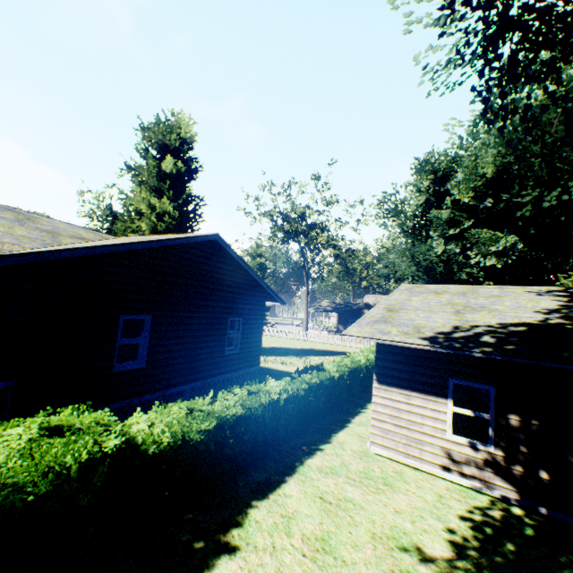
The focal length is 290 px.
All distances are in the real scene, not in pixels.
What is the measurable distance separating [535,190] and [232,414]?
57.6 feet

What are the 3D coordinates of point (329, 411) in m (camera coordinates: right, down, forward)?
(1.73, 5.07, 11.63)

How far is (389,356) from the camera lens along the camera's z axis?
8898 millimetres

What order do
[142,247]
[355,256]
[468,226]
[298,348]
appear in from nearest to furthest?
[142,247]
[468,226]
[298,348]
[355,256]

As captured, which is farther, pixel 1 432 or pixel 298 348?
pixel 298 348

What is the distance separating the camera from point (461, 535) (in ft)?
18.7

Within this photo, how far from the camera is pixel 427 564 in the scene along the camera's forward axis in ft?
16.2

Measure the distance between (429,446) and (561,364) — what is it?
3.96 metres

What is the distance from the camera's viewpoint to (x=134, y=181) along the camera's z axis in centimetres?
2352

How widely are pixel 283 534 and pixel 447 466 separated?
500cm

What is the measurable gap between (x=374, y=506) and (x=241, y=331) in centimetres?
866

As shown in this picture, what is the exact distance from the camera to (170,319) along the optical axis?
970 centimetres

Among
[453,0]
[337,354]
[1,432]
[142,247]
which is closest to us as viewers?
[1,432]

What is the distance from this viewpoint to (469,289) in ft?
38.2

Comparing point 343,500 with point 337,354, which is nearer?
point 343,500

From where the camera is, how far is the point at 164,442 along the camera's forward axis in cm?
499

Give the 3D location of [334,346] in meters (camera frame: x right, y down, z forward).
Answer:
(6.34, 7.88, 37.94)

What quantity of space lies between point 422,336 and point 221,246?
25.3ft

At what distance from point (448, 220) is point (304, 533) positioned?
19750 mm

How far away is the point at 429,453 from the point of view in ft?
26.2

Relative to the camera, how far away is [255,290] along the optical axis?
569 inches

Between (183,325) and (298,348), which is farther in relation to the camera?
(298,348)

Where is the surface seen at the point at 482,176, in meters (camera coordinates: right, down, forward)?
(12.01, -6.74, 17.59)
